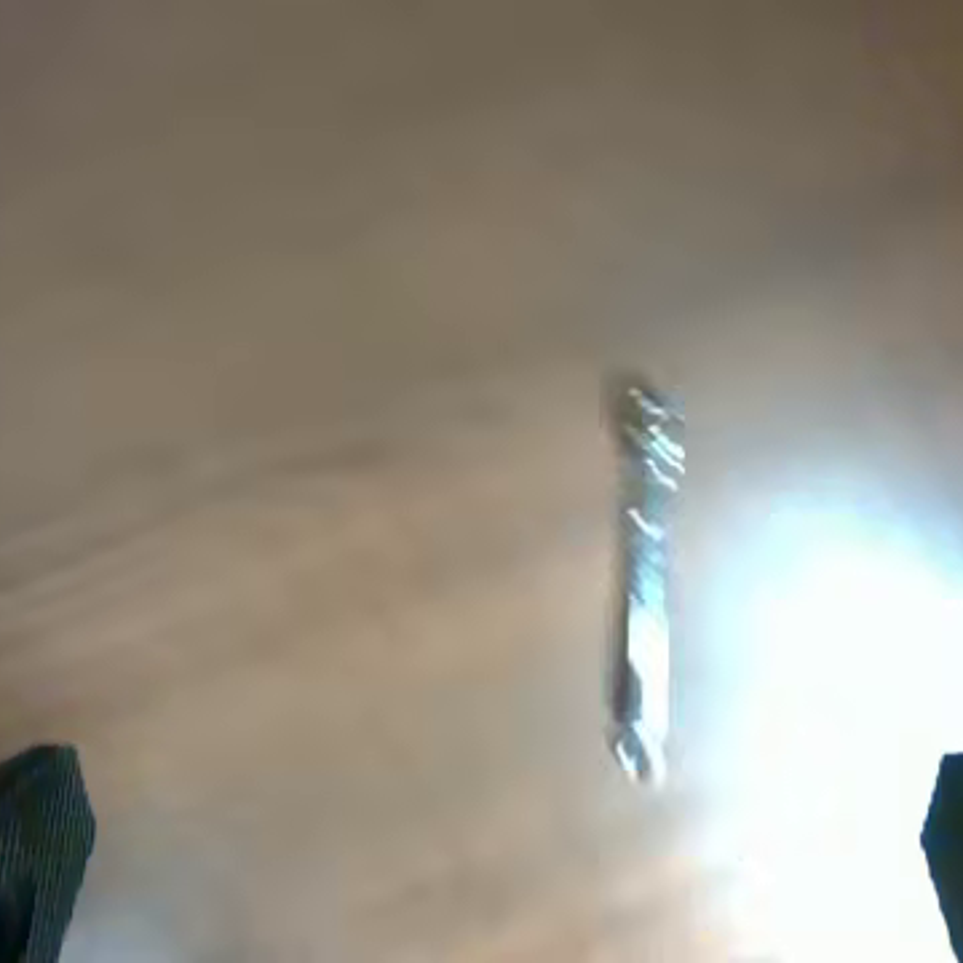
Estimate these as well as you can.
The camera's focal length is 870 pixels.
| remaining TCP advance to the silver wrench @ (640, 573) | 24.6 cm |
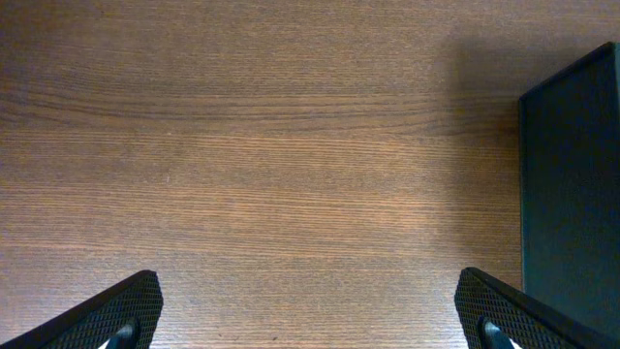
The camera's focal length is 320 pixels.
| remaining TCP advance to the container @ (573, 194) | 10.6 cm |
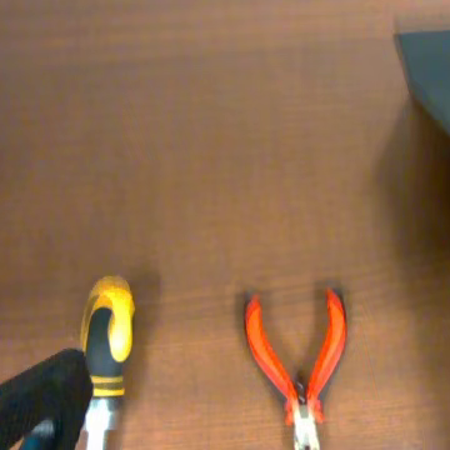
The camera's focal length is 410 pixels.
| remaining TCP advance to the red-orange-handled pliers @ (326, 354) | 12.5 cm |
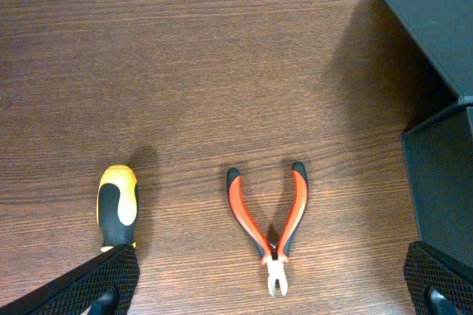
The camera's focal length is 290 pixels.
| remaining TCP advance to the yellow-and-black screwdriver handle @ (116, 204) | 10.5 cm |
